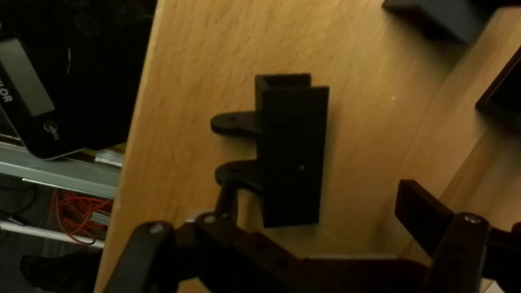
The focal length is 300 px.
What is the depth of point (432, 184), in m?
0.211
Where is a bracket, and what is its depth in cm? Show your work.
Pixel: (293, 154)
Endpoints: (261, 211), (272, 75)
Size in the image = √((272 - 261)² + (211 - 75)²) = 136 px
True size ≈ 7.3 cm
Depth = focal length · true size / size in the image = 300 · 7.3 / 136 = 16.1 cm
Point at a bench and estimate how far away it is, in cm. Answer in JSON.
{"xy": [195, 81], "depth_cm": 16.3}
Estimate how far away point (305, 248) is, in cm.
22.2
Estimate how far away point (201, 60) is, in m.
0.159
